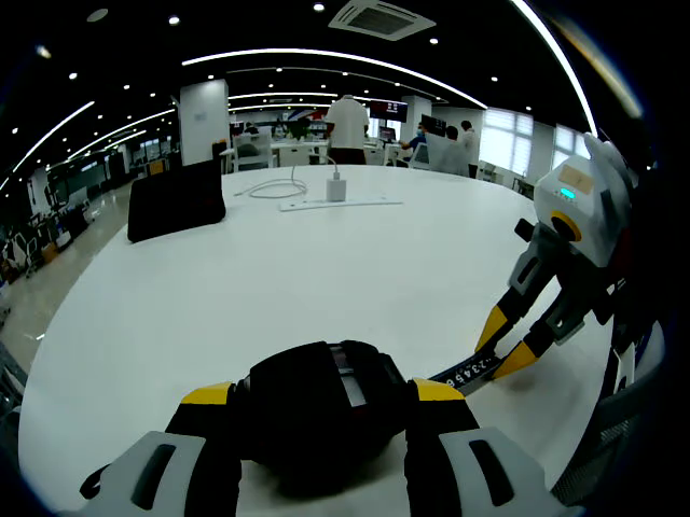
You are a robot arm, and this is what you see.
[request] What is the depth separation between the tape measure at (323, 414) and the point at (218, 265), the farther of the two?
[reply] 22 centimetres
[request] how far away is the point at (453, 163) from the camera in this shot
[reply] 134 centimetres
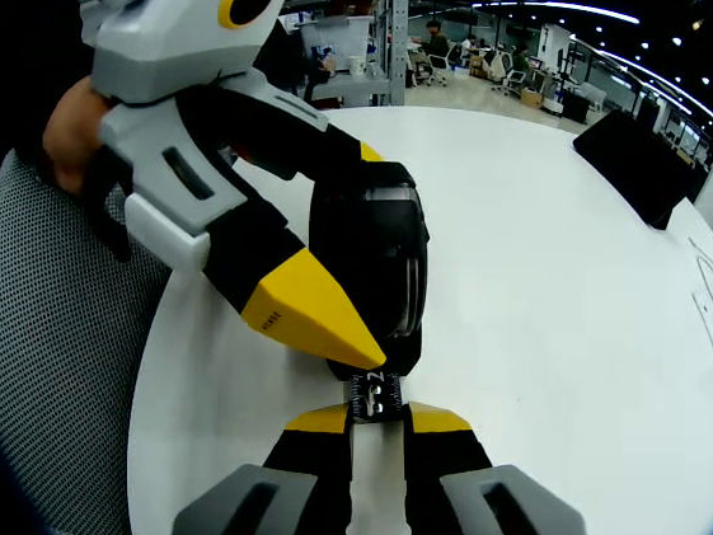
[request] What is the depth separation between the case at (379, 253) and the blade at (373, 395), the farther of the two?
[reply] 3 centimetres
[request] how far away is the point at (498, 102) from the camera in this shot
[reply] 297 centimetres
